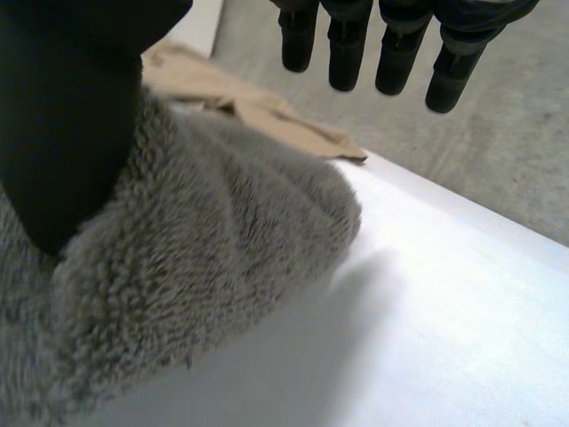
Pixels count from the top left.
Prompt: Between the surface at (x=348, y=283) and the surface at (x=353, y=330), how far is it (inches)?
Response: 1.4

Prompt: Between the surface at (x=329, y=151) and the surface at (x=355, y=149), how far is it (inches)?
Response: 2.8

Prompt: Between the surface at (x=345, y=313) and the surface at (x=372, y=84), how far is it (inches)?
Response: 21.8

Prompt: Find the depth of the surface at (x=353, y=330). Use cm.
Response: 16.3

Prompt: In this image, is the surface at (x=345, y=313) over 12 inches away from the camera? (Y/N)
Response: N

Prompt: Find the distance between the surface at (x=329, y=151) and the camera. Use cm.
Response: 46.9

